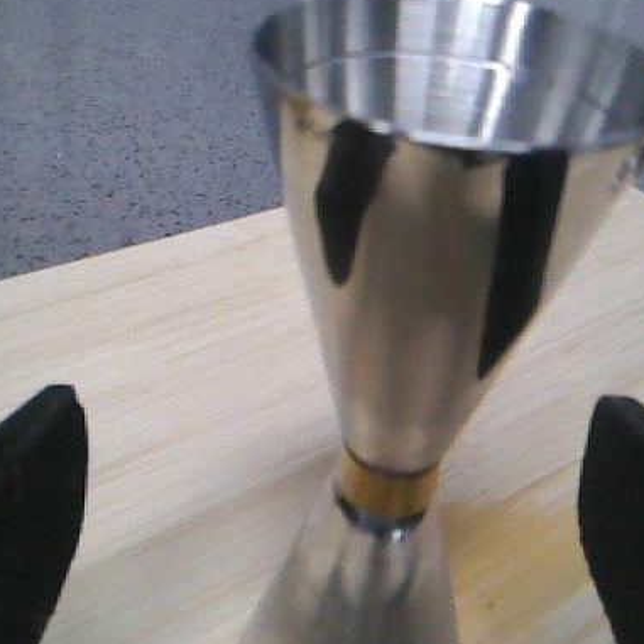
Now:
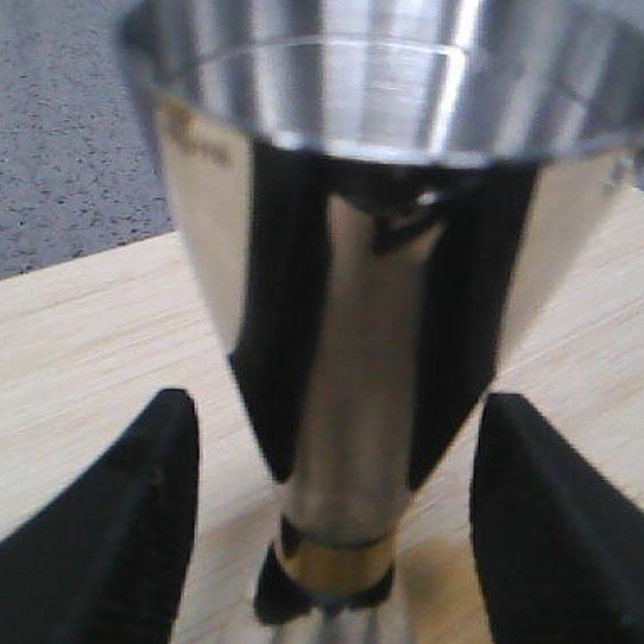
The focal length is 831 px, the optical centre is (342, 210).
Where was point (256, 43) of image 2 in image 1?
[347, 55]
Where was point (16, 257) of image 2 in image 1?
[72, 245]
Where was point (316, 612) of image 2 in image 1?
[372, 535]
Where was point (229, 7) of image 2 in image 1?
[325, 34]
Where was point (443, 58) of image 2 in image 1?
[490, 72]
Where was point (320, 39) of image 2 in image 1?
[395, 54]
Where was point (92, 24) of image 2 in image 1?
[131, 29]
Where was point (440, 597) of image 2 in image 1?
[465, 548]
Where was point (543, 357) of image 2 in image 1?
[558, 346]
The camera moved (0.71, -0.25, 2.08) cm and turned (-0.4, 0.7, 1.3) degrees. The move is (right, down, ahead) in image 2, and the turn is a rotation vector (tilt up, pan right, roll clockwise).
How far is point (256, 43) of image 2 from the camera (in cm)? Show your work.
Same point in image 1: (347, 55)
Lens distortion: small
With the camera's turn undone = (347, 55) rotated by (0.4, -0.7, -1.3) degrees = (333, 49)
Parallax in x = 333 − 256 = 77 px
Pixels from centre = 333 − 342 = -9 px
Depth = (focal length × move right − pixels from centre × move ahead) / parallax = (831 × 0.71 − (-9) × 2.08) / 77 = (590.01 − (-18.72)) / 77 = 608.73 / 77 = 7.9 cm
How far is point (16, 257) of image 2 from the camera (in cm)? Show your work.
Same point in image 1: (72, 245)
Lens distortion: small
With the camera's turn undone = (72, 245) rotated by (0.4, -0.7, -1.3) degrees = (62, 246)
Parallax in x = 62 − 16 = 46 px
Pixels from centre = 62 − 342 = -280 px
Depth = (focal length × move right − pixels from centre × move ahead) / parallax = (831 × 0.71 − (-280) × 2.08) / 46 = (590.01 − (-582.4)) / 46 = 1172.41 / 46 = 25.5 cm
